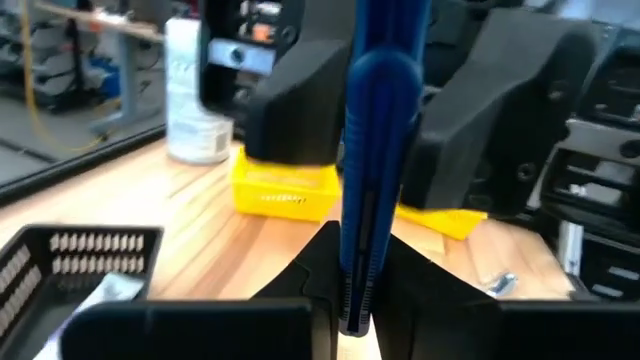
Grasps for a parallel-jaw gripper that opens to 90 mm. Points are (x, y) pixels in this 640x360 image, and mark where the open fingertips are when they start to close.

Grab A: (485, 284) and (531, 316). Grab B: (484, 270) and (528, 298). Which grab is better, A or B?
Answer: B

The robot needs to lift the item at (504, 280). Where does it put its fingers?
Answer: [[491, 276], [518, 294]]

